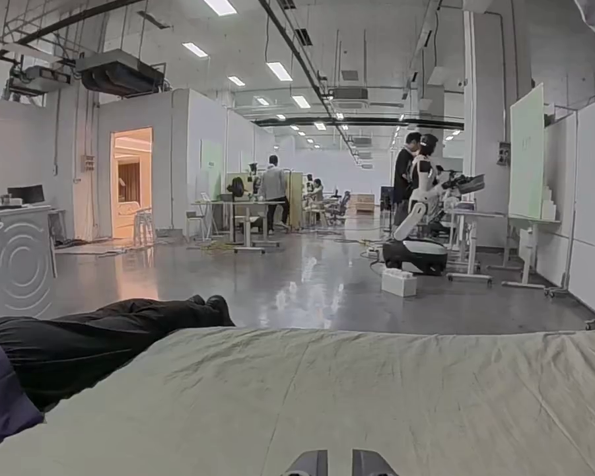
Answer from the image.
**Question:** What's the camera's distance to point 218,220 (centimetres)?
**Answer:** 692.1 cm

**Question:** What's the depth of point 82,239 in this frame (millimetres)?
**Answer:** 6694 mm

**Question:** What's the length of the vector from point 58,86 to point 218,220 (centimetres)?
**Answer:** 436.7 cm

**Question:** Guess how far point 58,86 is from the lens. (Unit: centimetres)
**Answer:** 628.0 cm

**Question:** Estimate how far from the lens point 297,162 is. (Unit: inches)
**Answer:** 287.9 in

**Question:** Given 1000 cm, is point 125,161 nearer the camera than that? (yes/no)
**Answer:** yes

